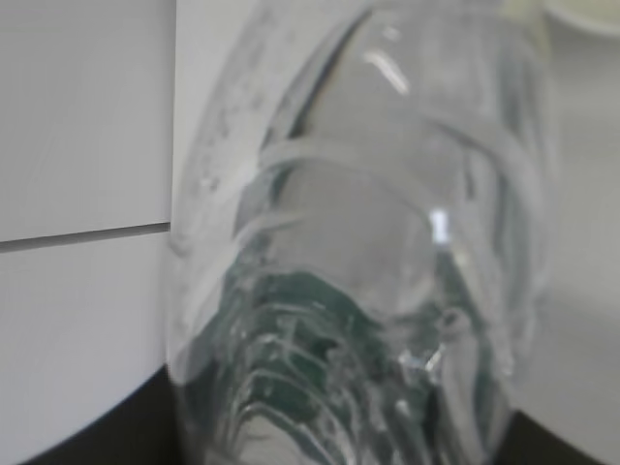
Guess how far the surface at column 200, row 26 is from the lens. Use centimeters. That's 35.9 cm.
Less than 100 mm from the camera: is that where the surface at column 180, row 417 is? Yes
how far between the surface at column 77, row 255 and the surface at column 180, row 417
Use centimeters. I'd say 31.8 cm.
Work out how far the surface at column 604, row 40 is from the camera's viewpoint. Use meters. Its depth is about 0.172 m.
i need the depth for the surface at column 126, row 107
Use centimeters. Maybe 36.0 cm.
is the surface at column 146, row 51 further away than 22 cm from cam Yes
